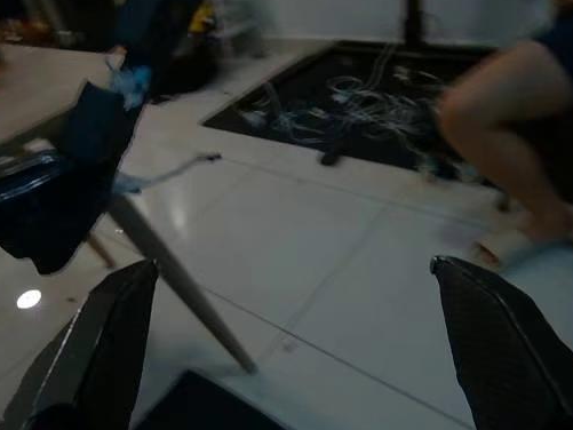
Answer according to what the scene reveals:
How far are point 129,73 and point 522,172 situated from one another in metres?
0.96

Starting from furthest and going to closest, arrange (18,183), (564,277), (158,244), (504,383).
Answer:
(564,277) > (158,244) > (18,183) > (504,383)

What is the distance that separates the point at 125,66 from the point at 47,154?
54 mm

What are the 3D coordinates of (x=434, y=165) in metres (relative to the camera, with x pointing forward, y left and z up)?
(1.369, -0.424, 0.144)

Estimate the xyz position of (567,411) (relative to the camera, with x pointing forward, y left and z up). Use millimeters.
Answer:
(66, -38, -26)

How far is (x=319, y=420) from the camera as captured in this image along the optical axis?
891 mm

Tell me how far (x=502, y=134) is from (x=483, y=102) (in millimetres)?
83

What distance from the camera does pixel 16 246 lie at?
185mm

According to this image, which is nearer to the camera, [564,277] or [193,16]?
[193,16]

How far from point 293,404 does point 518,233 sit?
62.7cm

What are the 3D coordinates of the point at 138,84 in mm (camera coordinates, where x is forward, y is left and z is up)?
(205, 66, 59)

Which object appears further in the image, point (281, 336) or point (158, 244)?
point (281, 336)

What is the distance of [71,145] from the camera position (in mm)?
181

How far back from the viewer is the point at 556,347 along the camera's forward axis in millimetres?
76

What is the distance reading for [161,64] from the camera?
214 mm

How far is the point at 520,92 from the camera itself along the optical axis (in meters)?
0.92

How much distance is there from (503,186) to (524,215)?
22.2 centimetres

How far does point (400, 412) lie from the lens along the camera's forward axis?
878 mm

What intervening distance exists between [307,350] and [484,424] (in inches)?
37.80

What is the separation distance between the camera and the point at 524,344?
0.08 meters

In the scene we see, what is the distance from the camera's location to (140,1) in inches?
8.00

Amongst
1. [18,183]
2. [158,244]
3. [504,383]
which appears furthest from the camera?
[158,244]
